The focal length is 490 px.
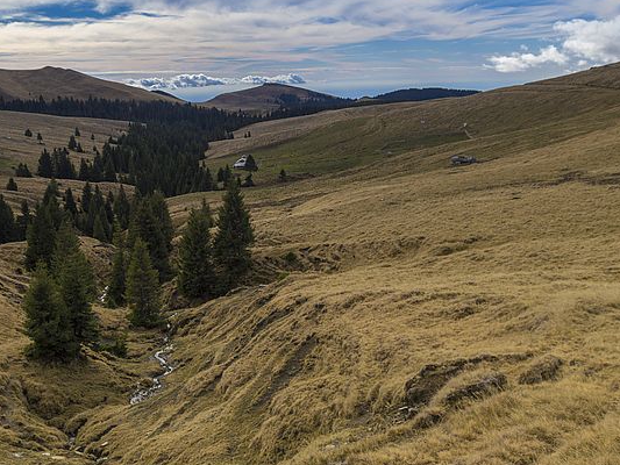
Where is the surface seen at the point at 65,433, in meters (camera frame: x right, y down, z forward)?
(-16.13, 13.26, 30.87)

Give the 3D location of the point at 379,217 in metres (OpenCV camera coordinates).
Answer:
(9.38, -1.82, 68.22)

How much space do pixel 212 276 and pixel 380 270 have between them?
21756mm

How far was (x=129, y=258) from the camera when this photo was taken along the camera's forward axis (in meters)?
64.9

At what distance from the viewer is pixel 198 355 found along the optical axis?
39.8 m

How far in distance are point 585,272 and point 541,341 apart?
46.8 feet

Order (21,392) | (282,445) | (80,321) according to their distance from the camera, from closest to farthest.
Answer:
(282,445), (21,392), (80,321)

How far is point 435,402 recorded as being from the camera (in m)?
17.3

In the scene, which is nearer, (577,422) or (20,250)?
(577,422)

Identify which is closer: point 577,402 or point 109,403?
point 577,402

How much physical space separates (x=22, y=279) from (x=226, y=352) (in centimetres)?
3869

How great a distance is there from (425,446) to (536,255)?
97.5 ft

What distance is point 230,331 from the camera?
39819 mm

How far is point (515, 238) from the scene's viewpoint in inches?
1903

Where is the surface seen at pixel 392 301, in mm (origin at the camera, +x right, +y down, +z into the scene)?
(4992, 4309, 30324)

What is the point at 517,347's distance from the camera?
2013 cm

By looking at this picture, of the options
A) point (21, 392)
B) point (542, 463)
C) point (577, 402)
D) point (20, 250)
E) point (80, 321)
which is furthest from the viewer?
point (20, 250)

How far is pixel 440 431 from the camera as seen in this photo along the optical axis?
15.5 meters

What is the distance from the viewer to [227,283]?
185ft

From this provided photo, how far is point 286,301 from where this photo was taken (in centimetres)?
3695

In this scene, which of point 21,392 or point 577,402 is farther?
point 21,392

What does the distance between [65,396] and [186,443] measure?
1614 cm

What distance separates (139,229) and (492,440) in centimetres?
6282
